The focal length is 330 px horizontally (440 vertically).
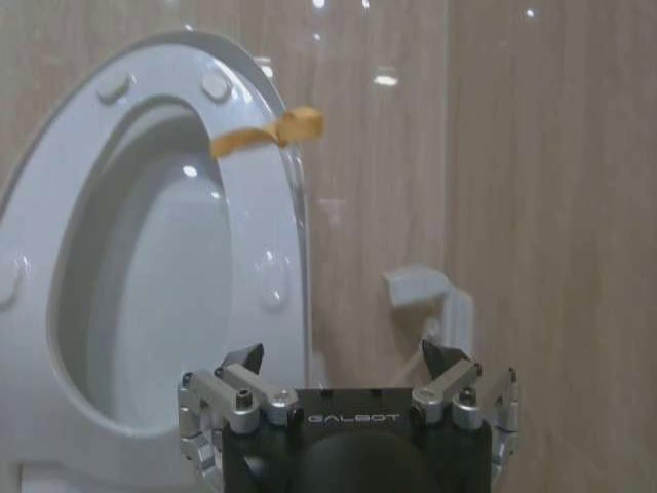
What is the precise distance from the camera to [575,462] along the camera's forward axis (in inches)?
12.95

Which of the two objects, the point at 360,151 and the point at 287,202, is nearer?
the point at 287,202

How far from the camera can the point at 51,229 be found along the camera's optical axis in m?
0.39

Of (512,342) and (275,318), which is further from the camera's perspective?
(512,342)

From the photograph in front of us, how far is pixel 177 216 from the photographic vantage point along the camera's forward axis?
1.479ft

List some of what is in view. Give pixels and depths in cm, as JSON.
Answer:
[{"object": "raised lid", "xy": [154, 267], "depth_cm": 44.3}]

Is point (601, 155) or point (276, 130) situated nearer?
point (601, 155)

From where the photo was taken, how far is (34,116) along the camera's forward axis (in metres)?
0.68

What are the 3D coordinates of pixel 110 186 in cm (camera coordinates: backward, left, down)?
(-42.7, 28.9, -5.8)

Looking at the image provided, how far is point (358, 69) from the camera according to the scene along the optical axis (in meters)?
0.71

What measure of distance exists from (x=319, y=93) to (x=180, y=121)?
33.7cm

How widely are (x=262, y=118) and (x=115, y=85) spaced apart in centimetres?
19.7

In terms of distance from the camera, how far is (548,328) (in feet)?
1.25

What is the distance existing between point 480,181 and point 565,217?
0.693 ft

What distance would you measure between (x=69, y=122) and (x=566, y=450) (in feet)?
2.15

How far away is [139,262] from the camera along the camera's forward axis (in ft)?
1.45

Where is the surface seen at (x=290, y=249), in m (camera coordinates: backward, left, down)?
(-0.383, 0.049, 0.002)

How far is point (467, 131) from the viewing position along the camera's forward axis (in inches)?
24.76
